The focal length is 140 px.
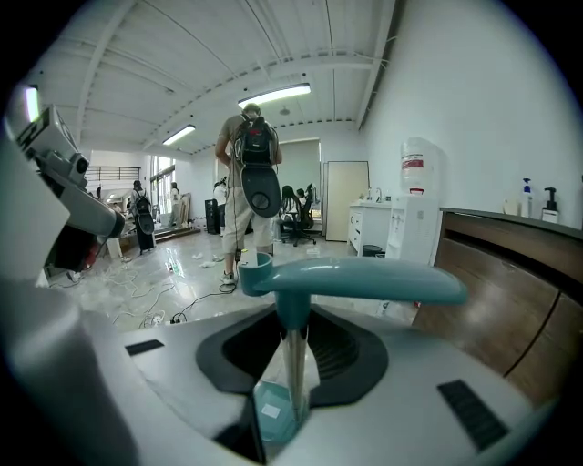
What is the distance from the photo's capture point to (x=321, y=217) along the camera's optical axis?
370.4 centimetres

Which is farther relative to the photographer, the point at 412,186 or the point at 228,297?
the point at 228,297

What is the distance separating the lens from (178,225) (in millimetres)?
4184

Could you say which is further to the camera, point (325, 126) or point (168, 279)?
point (325, 126)

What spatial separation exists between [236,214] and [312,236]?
8.287 feet

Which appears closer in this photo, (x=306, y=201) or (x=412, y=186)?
(x=412, y=186)

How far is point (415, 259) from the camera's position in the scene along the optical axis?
2.807 feet

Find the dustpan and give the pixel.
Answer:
[364,278]

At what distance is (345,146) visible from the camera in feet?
10.013

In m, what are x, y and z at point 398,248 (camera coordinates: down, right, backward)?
(0.107, 0.838, -0.923)

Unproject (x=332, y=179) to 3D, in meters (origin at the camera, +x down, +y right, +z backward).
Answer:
(-1.294, 0.919, -3.020)

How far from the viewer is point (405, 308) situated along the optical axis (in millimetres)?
849

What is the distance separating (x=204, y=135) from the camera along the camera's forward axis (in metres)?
3.025

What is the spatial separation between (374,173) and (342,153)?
1.222 m

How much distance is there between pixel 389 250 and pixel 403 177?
0.652 metres

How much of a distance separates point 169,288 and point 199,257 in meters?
0.991

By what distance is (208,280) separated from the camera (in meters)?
1.379

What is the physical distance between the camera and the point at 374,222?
157.5 cm
